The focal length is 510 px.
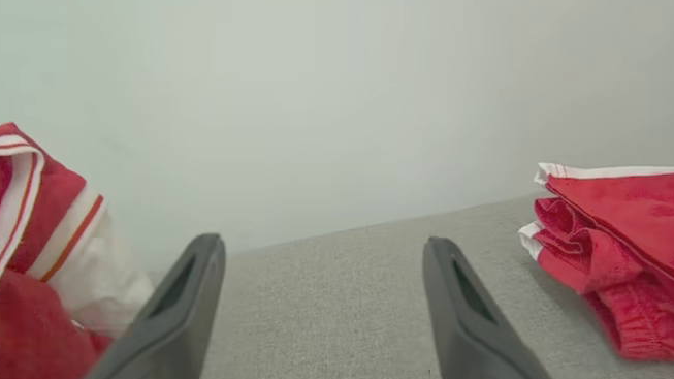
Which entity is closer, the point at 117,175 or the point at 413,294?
the point at 413,294

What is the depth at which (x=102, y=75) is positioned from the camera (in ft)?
2.200

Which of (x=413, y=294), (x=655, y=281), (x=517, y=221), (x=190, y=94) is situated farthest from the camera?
(x=190, y=94)

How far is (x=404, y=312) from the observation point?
327mm

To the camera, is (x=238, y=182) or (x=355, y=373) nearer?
(x=355, y=373)

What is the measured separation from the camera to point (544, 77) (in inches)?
27.13

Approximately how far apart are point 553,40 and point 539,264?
0.429m

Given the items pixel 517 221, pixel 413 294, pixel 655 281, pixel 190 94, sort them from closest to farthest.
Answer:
pixel 655 281, pixel 413 294, pixel 517 221, pixel 190 94

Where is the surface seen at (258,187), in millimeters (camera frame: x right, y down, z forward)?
(-111, -3, 718)

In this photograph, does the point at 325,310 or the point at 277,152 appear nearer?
the point at 325,310

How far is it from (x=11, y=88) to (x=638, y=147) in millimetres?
857

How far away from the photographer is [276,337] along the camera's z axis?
1.081ft

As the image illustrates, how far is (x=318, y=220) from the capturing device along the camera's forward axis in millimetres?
735

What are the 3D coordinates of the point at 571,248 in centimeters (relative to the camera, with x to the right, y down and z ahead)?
(13.9, 3.5, 30.3)

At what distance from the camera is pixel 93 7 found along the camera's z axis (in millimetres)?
648

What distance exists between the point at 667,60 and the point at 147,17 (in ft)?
2.237

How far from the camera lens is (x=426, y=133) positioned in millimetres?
705

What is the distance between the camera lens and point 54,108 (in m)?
0.680

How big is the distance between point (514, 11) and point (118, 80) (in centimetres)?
51.8

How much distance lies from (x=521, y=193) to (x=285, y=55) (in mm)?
381

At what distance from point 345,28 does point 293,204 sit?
9.70 inches

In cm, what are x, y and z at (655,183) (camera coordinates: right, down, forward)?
(21.1, -0.4, 33.9)

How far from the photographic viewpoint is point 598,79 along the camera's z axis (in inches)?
27.24
